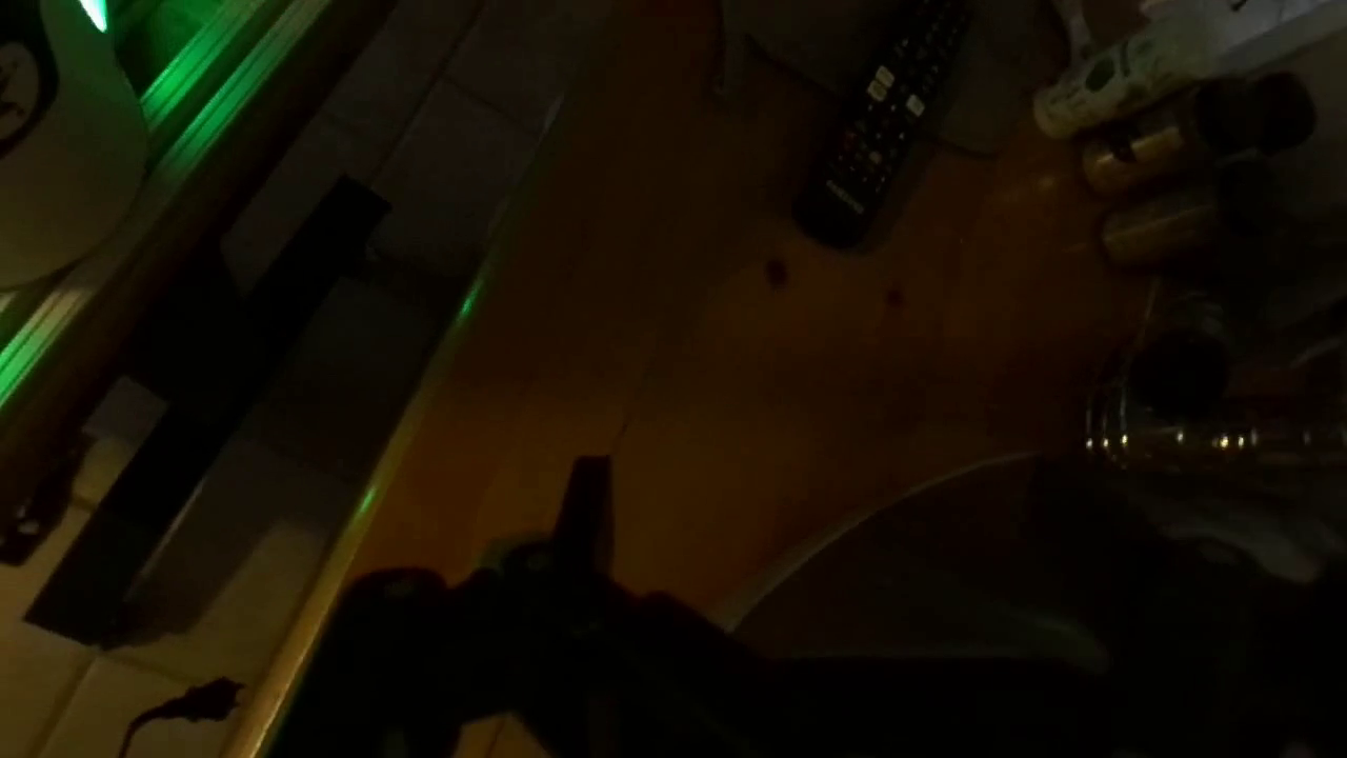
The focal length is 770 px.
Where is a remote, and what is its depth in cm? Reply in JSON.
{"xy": [858, 164], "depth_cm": 39.5}
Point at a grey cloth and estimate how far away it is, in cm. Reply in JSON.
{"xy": [821, 35], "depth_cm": 41.9}
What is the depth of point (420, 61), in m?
1.206
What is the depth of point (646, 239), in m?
0.365
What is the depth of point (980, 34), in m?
0.472
